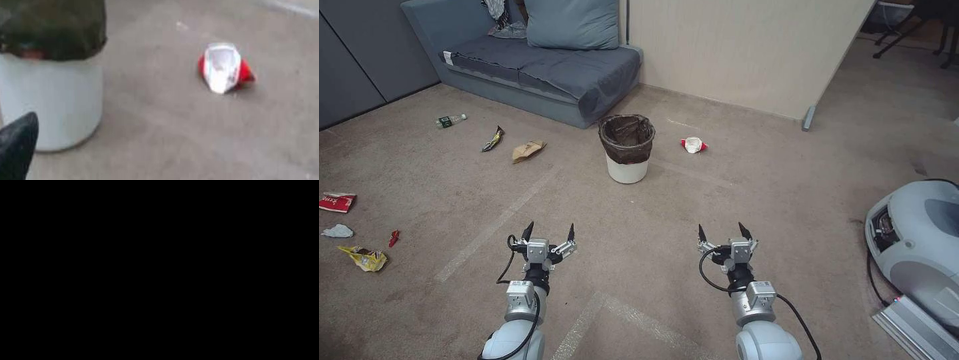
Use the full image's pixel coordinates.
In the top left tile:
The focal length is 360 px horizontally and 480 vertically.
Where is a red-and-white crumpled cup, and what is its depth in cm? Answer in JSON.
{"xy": [223, 68], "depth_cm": 86.5}
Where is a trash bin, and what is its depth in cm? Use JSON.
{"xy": [41, 35], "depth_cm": 52.8}
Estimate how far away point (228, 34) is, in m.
1.140
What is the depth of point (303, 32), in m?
1.216
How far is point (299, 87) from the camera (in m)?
0.917
